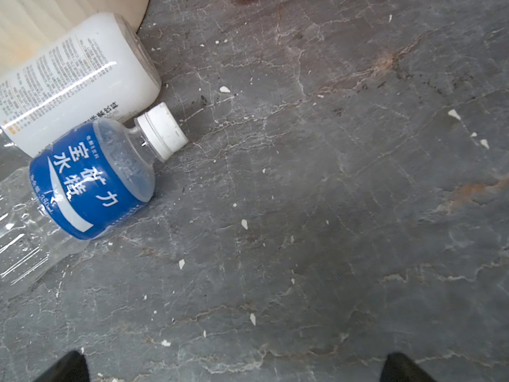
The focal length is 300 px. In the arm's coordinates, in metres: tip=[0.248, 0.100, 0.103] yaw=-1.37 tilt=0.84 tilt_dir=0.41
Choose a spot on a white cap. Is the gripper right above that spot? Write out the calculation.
White cap: pixel (158, 124)
Where the gripper would land: (269, 339)
Offset right in the picture ~ -0.059 m
Offset up in the picture ~ 0.120 m
Picture right, in the arm's axes = (cos(yaw), sin(yaw)) = (cos(-1.37), sin(-1.37)) = (0.199, -0.980)
Picture up, in the arm's axes = (-sin(yaw), cos(yaw)) = (0.980, 0.199)
Move = offset right * picture right + offset up * picture up = -0.059 * (0.199, -0.980) + 0.120 * (0.980, 0.199) = (0.106, 0.082) m
Target = tip + move = (0.248, 0.100) + (0.106, 0.082) = (0.354, 0.182) m
Distance to move = sqrt(0.106**2 + 0.082**2) = 0.134 m
Lined up (within 0.02 m)? 0.134 >= 0.02, so no
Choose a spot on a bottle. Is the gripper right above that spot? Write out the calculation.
Bottle: pixel (86, 182)
Where the gripper would land: (269, 339)
Offset right in the picture ~ -0.096 m
Offset up in the picture ~ 0.082 m
Picture right, in the arm's axes = (cos(yaw), sin(yaw)) = (cos(-1.37), sin(-1.37)) = (0.199, -0.980)
Picture up, in the arm's axes = (-sin(yaw), cos(yaw)) = (0.980, 0.199)
Move = offset right * picture right + offset up * picture up = -0.096 * (0.199, -0.980) + 0.082 * (0.980, 0.199) = (0.061, 0.110) m
Target = tip + move = (0.248, 0.100) + (0.061, 0.110) = (0.309, 0.210) m
Distance to move = sqrt(0.061**2 + 0.110**2) = 0.126 m
Lined up (within 0.02 m)? 0.126 >= 0.02, so no
